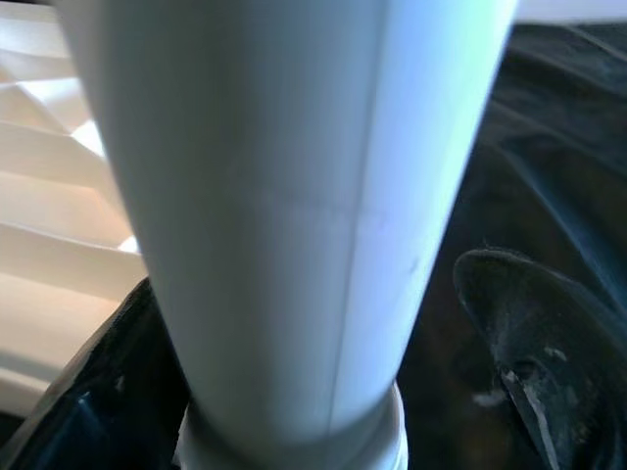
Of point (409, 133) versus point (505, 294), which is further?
point (505, 294)

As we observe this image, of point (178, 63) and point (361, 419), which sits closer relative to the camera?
point (178, 63)

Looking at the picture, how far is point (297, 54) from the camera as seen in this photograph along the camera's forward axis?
4.0 centimetres

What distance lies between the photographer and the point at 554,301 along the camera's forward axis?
0.068m

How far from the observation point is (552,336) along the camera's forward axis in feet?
0.221

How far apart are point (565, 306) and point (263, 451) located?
0.055 metres

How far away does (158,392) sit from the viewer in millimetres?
65

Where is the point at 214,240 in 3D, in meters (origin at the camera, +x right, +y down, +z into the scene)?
(-0.012, 0.001, 0.048)

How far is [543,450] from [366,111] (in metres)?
0.064

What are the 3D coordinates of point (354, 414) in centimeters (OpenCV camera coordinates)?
(0.6, 2.9, 6.2)

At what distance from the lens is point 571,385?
2.47 inches

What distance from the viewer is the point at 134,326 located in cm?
6.5

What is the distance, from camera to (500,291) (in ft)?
0.260

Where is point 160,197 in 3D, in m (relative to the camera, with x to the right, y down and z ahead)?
(-0.019, -0.004, 0.049)

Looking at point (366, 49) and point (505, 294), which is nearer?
point (366, 49)

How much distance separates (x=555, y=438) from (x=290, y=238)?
5.5 centimetres

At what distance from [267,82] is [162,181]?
0.058ft

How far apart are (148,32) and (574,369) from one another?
7.6 cm

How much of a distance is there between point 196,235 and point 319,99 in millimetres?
22

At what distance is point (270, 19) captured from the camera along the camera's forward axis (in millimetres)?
38

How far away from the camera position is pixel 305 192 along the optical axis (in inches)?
1.83
